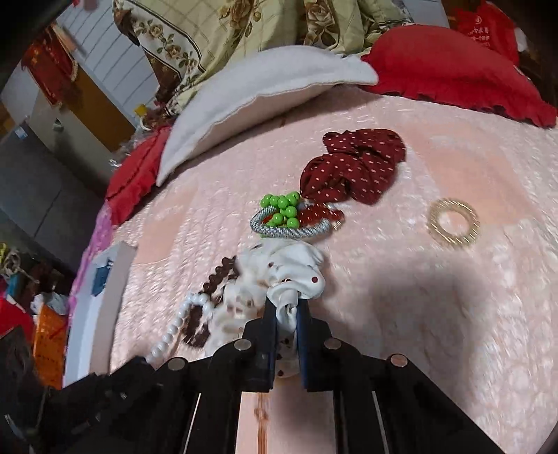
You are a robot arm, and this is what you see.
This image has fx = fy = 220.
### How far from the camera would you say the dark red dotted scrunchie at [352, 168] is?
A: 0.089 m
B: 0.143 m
B

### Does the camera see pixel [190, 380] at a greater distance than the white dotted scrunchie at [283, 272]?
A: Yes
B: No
B

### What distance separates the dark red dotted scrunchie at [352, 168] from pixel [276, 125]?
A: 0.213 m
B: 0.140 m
A

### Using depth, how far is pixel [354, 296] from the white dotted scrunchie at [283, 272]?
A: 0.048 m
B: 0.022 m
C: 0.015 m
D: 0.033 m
A

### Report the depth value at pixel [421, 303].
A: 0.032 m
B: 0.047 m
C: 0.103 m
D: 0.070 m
C

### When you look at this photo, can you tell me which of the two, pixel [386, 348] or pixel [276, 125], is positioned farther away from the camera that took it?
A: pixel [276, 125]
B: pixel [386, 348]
A

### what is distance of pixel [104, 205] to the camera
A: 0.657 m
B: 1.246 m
A

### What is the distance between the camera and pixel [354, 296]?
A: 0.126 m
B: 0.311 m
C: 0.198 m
A

